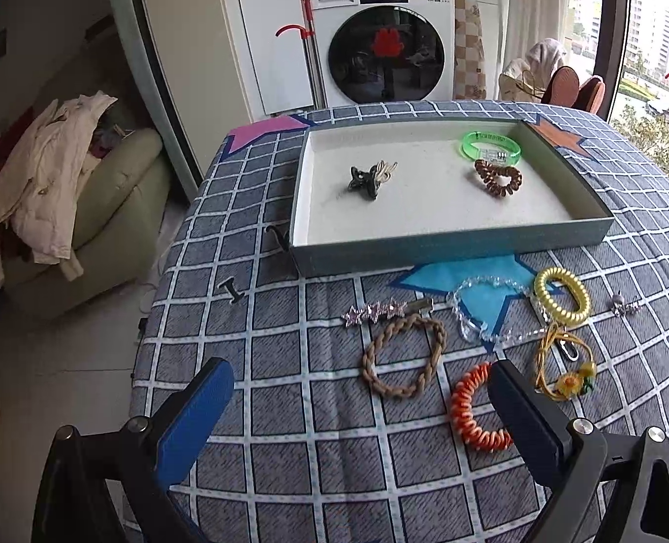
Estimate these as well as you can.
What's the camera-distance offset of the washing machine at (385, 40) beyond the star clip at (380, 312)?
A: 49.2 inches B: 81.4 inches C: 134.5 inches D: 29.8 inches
D

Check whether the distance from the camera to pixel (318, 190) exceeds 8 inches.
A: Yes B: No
A

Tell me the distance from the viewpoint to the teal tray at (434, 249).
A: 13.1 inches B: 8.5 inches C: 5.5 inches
B

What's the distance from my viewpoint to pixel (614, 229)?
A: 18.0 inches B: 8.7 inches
B

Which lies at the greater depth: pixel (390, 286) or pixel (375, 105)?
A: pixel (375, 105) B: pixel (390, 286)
A

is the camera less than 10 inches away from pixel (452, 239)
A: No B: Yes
B

